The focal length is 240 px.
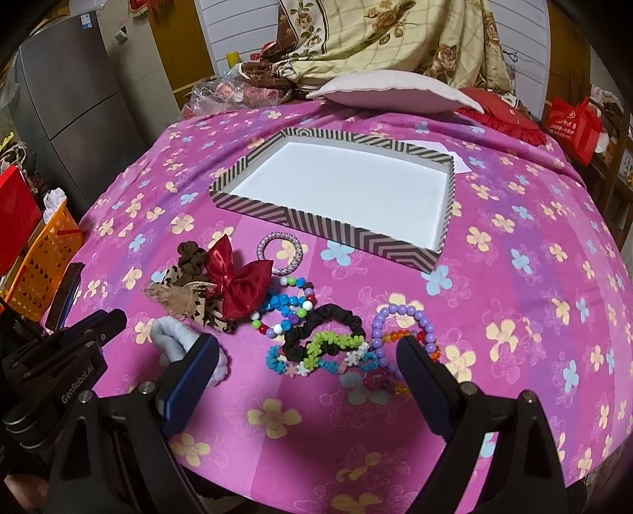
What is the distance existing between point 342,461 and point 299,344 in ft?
0.38

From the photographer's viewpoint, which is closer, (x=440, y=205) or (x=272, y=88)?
(x=440, y=205)

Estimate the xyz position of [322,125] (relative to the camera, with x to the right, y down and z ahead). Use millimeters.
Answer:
(39, -332, 485)

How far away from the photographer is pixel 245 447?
167 mm

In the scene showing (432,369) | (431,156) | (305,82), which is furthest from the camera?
(305,82)

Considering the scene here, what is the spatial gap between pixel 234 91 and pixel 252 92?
8.5 cm

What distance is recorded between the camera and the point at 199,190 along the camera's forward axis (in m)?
0.41

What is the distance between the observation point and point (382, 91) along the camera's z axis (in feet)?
1.37

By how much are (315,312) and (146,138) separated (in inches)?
75.75

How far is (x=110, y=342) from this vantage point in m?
0.24

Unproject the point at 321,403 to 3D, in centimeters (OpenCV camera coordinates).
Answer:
(1.4, 11.4, 18.5)

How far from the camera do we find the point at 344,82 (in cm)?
43.8

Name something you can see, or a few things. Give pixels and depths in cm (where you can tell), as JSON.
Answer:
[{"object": "red bow", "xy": [237, 283], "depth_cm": 23.1}, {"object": "green-blue flower bracelet", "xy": [317, 352]}, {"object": "striped tray", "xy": [368, 235], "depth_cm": 24.3}, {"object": "black scrunchie", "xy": [325, 326]}, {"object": "pink beaded ring", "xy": [282, 253]}, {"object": "tan bow", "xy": [178, 299], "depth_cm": 21.2}]

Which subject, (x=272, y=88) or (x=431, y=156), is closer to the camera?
(x=431, y=156)

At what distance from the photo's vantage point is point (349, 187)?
13.42 inches

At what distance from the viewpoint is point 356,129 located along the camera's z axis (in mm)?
466

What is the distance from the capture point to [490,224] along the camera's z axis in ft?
0.88

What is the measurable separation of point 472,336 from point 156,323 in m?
0.31
